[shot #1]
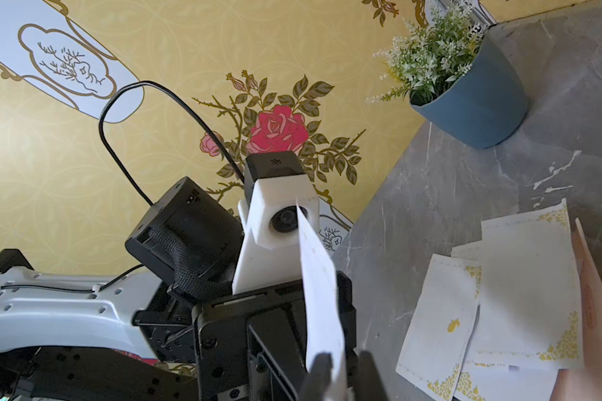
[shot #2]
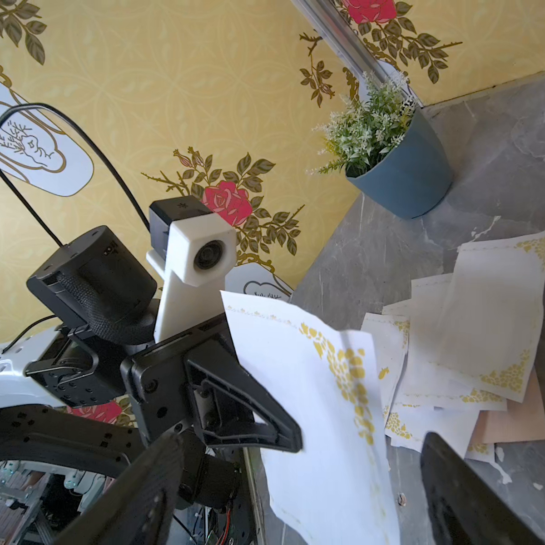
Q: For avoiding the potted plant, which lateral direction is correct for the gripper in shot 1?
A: left
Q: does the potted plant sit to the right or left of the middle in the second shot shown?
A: right
